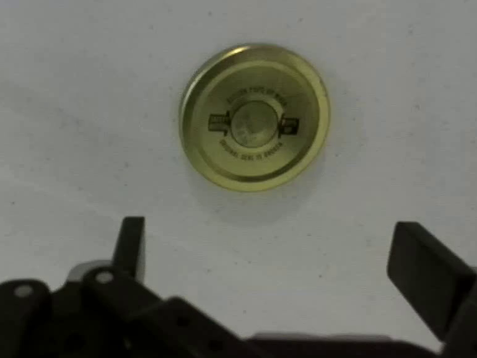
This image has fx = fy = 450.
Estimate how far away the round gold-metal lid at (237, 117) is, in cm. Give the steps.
True size ≈ 6.6 cm
Edge pixels: (181, 117), (329, 117)
Size in pixels = 329 - 181 = 148 px
Distance from the camera = focal length × true size / size in pixels = 450 × 6.6 / 148 = 20.1 cm
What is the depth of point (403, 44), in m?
0.200
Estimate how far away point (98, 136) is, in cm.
21.1
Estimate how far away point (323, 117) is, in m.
0.203
